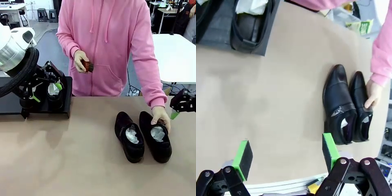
What is the distance between the camera and the loose shoes seen at (x=338, y=102)? [cm]
Approximately 46.7 centimeters.
Tell me the distance from the viewpoint to the placed shoes seen at (x=250, y=24). [cm]
27.6 centimeters.
What's the distance to the spot at pixel (x=284, y=52) from the camera position? [cm]
The depth is 42.9 centimeters.
Farther one, the spot at pixel (x=357, y=24) or the spot at pixel (x=263, y=128)?
The spot at pixel (x=357, y=24).
If I drew a straight line from the loose shoes seen at (x=338, y=102) to the placed shoes seen at (x=250, y=24), how long would it be? [cm]
My estimate is 34.6 centimeters.
I want to know how far the spot at pixel (x=305, y=19) is from the camera. [cm]
Roughly 45.2 centimeters from the viewpoint.
How far away does the spot at pixel (x=345, y=81) sit from the point where this was shot? [cm]
It's roughly 49.9 centimeters from the lens.
